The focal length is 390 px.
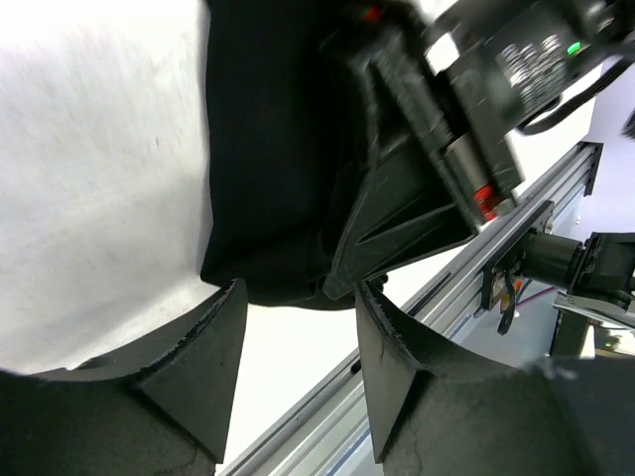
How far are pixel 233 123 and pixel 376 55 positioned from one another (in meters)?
0.066

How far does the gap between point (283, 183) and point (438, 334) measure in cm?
11.6

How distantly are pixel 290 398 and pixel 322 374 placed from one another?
3.0 centimetres

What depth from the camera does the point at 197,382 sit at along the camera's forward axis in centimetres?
8.9

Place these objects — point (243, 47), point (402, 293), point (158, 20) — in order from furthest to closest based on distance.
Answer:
point (402, 293)
point (243, 47)
point (158, 20)

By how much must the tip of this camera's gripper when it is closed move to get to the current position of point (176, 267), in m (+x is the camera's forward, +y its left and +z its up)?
(0.017, 0.054, 0.007)

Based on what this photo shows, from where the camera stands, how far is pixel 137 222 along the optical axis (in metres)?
0.149

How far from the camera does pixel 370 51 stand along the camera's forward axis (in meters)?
0.126

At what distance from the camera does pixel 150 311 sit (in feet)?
0.535

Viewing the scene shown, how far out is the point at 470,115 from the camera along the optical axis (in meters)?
0.140

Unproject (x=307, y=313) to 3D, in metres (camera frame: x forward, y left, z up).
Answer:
(0.236, 0.005, -0.043)

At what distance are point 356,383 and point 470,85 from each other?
24.1cm

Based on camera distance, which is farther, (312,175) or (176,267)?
(312,175)

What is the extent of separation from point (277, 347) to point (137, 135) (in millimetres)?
138

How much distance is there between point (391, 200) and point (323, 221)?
0.126 feet

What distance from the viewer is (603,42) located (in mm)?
148

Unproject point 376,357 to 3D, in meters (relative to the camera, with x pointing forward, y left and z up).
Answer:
(0.100, -0.016, -0.030)

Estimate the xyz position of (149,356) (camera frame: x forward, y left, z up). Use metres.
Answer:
(0.078, 0.034, -0.023)

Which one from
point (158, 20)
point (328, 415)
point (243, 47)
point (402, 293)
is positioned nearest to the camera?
point (158, 20)

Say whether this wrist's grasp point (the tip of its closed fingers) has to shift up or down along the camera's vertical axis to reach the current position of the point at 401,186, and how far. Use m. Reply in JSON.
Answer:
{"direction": "up", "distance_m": 0.041}

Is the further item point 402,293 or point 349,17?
point 402,293

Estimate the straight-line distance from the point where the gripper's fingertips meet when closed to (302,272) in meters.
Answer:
0.030

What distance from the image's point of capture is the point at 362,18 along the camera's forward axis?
0.458 ft

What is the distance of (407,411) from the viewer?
0.068 meters

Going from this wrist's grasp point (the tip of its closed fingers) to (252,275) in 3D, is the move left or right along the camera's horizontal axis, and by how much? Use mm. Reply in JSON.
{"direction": "left", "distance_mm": 24}

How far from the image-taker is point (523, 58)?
5.59 inches

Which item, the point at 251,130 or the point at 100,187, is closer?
the point at 100,187
